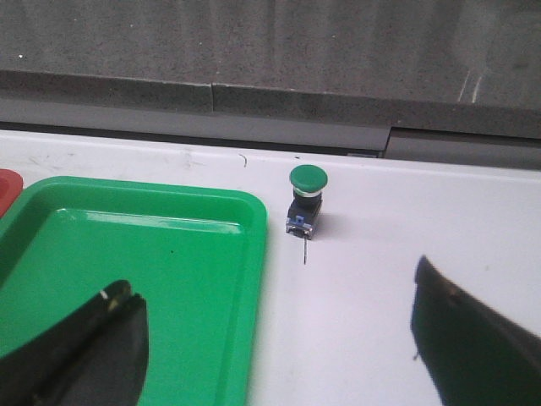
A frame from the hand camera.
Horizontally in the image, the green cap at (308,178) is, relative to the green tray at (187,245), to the right.
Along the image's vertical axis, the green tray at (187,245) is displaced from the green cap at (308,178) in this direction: down.
